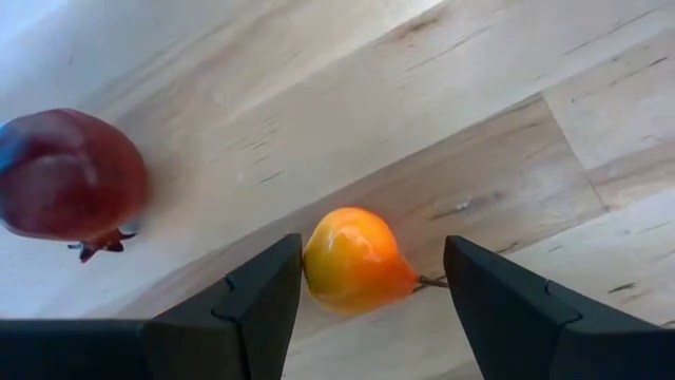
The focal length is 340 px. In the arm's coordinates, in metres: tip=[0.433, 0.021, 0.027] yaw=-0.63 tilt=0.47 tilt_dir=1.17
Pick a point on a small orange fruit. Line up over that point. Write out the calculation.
Small orange fruit: pixel (353, 259)
Spot straight below the gripper: (371, 252)
Error right in the picture ≈ -0.005 m
Error up in the picture ≈ -0.001 m
Picture right, in the arm's axes = (cos(yaw), sin(yaw)) = (cos(-0.63), sin(-0.63)) = (0.808, -0.589)
Picture up, in the arm's axes = (-sin(yaw), cos(yaw)) = (0.589, 0.808)
Move = error right × picture right + error up × picture up = -0.005 × (0.808, -0.589) + (-0.001) × (0.589, 0.808) = (-0.005, 0.002) m
Goal = tip + move = (0.433, 0.021) + (-0.005, 0.002) = (0.428, 0.023) m
Length of the move = √((-0.005)² + 0.002²) = 0.005 m
Lined up already (within 0.02 m)? 0.005 < 0.02, so yes
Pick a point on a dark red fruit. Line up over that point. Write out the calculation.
Dark red fruit: pixel (69, 173)
Spot straight below the gripper: (371, 252)
Error right in the picture ≈ -0.100 m
Error up in the picture ≈ 0.026 m
Picture right, in the arm's axes = (cos(yaw), sin(yaw)) = (cos(-0.63), sin(-0.63)) = (0.808, -0.589)
Picture up, in the arm's axes = (-sin(yaw), cos(yaw)) = (0.589, 0.808)
Move = error right × picture right + error up × picture up = -0.100 × (0.808, -0.589) + 0.026 × (0.589, 0.808) = (-0.065, 0.080) m
Goal = tip + move = (0.433, 0.021) + (-0.065, 0.080) = (0.368, 0.101) m
Length of the move = √((-0.065)² + 0.080²) = 0.103 m
Lined up already (within 0.02 m)? 0.103 ≥ 0.02, so no
